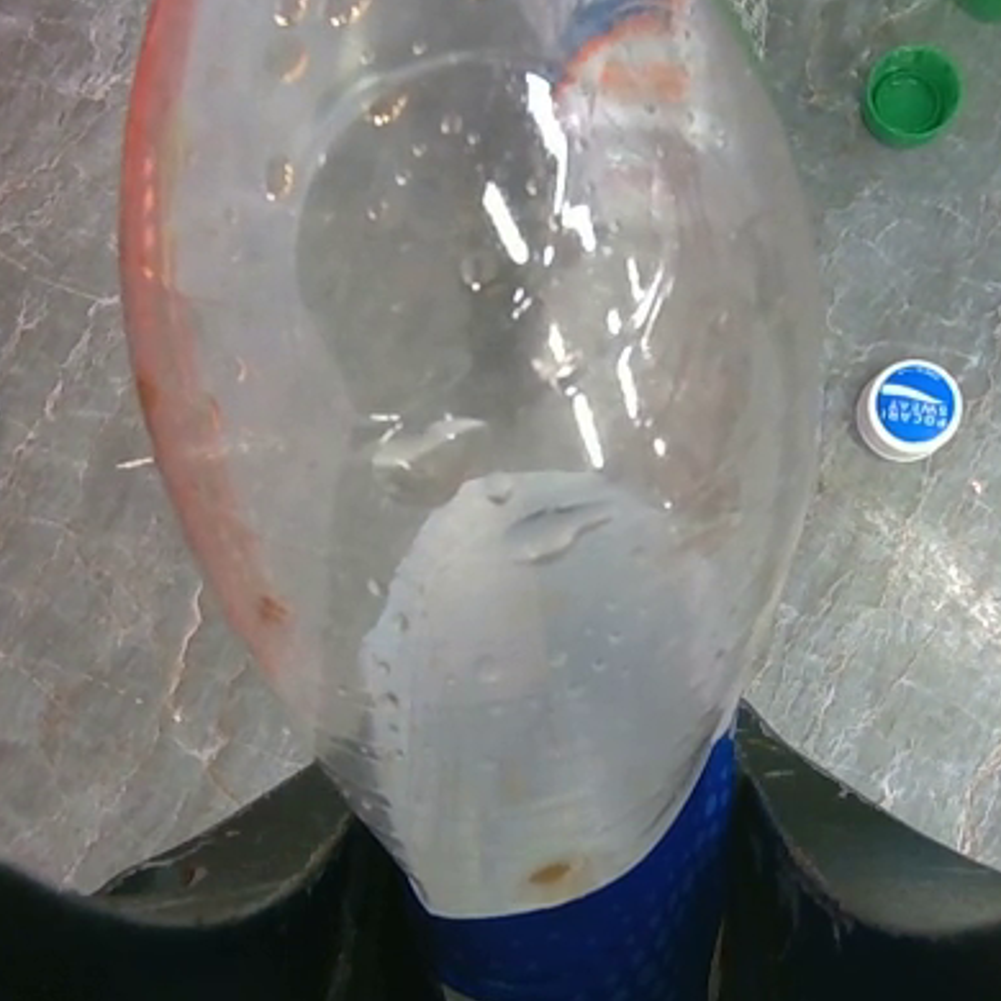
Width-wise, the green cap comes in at 3.0cm.
